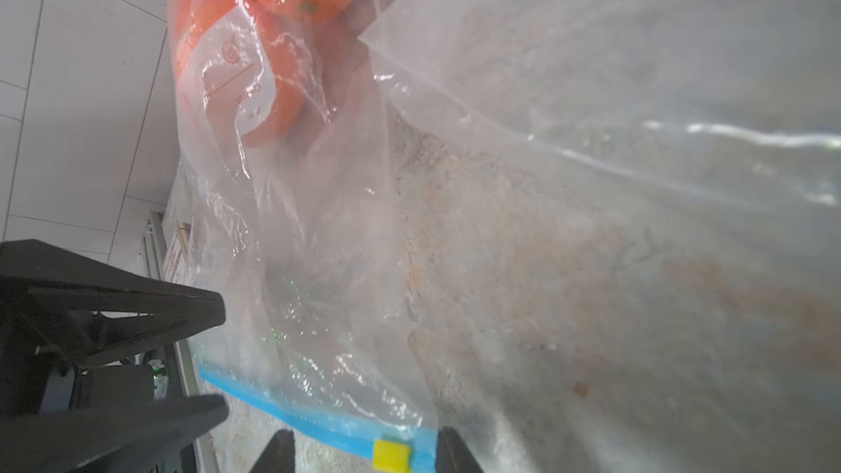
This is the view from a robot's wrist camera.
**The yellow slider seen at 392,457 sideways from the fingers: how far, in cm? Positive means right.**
0.8

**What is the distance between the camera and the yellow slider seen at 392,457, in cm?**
13.6

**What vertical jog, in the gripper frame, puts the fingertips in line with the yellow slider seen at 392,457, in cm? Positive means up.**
-4.4

